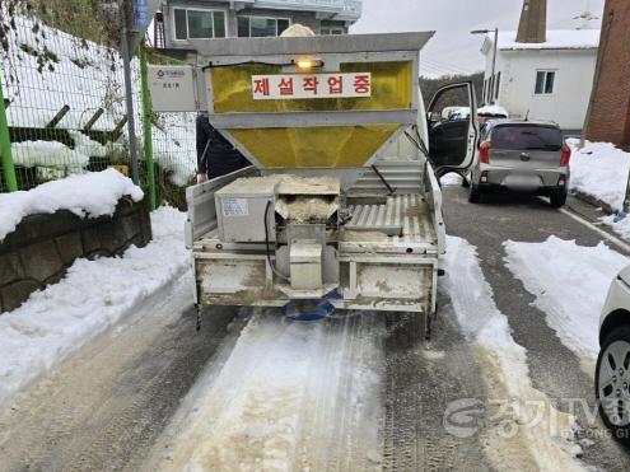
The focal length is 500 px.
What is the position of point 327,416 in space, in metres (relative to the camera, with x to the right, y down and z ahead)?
(0.08, 1.08, 3.00)

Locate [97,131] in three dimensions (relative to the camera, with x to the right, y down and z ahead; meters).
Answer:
(-2.94, -1.41, 6.90)

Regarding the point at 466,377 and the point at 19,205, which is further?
the point at 19,205

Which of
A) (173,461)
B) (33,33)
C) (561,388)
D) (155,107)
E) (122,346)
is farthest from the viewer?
(33,33)

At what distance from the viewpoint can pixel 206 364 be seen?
3.68 metres

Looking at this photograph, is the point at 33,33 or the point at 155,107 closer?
the point at 155,107

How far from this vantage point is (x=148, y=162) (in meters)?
6.86

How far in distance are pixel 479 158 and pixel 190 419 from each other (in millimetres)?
9029

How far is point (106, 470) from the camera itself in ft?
8.57

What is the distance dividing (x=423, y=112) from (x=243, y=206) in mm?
3353

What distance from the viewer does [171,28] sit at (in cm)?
2590

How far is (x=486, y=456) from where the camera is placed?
105 inches

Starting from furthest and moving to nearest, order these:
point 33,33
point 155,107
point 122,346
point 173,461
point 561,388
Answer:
point 33,33 → point 155,107 → point 122,346 → point 561,388 → point 173,461

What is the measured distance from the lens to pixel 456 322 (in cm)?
438

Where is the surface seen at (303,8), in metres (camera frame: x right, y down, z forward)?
(-0.59, -12.07, 26.70)

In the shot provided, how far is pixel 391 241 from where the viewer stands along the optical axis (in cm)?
387

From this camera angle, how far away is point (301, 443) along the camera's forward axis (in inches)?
109

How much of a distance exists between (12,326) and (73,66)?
14.3ft

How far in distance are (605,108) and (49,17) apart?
69.7 feet

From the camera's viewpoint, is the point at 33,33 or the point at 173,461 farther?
the point at 33,33

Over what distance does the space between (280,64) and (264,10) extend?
2502cm

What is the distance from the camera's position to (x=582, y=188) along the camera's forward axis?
11794 mm

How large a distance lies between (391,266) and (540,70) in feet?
102
